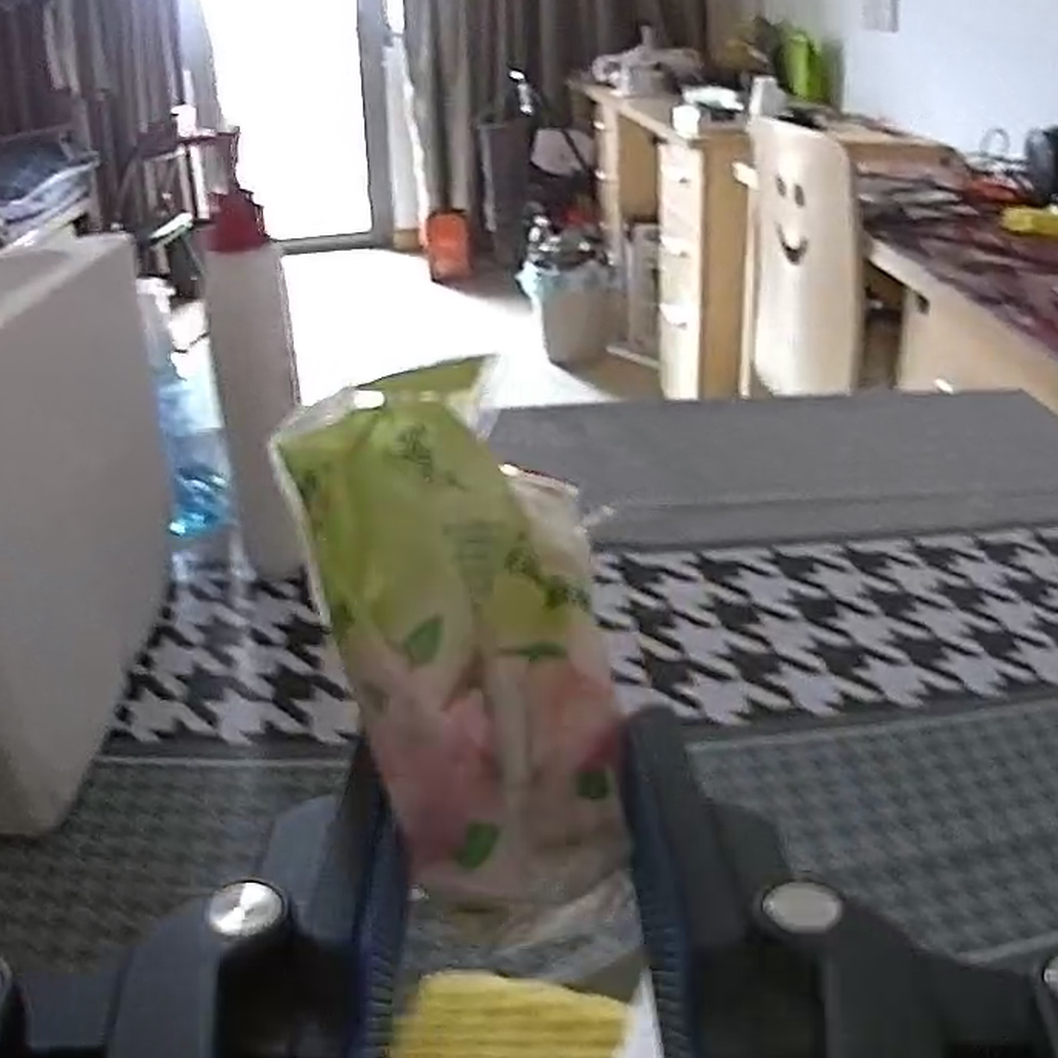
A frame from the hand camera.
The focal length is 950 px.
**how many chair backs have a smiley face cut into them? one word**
One

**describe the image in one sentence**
A gripper holds a green and pink plastic packet above a patterned surface, with a bright doorway, curtains and wooden desks in the room behind.

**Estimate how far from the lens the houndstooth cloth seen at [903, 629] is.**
37.6 cm.

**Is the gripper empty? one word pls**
No

